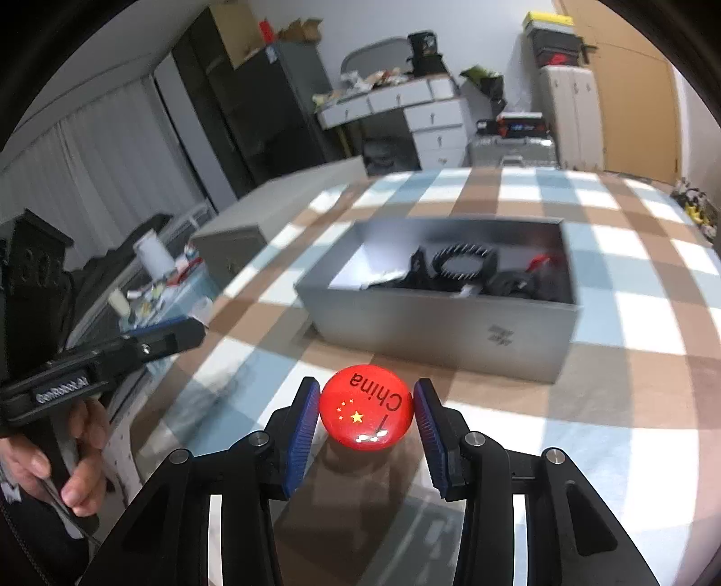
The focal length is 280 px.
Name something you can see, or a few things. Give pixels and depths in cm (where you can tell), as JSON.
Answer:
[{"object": "black bead bracelet", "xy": [464, 266]}, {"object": "round red badge", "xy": [366, 413], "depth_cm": 11.3}, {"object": "open grey box", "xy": [432, 325], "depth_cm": 15.5}]

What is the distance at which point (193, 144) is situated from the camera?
7.050ft

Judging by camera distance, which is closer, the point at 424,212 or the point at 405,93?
the point at 424,212

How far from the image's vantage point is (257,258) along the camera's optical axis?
0.424m

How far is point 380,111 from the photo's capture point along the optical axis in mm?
1368

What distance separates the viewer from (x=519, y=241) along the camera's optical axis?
0.185 metres

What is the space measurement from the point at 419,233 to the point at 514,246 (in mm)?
80

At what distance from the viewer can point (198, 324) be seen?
14.2 centimetres

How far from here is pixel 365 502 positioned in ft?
0.421

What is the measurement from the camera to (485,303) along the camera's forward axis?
12.6 cm

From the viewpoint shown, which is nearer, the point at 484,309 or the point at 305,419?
the point at 305,419

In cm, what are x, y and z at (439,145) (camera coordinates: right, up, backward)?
(43.0, 101.3, -142.5)

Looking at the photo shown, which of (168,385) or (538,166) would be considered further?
(538,166)

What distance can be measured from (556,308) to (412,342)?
3.61 inches

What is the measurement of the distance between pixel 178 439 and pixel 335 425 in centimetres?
19.9

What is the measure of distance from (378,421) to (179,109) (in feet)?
11.344

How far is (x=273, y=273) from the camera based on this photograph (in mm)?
373

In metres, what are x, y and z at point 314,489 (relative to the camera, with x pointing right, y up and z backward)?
(-0.032, -0.106, -0.141)
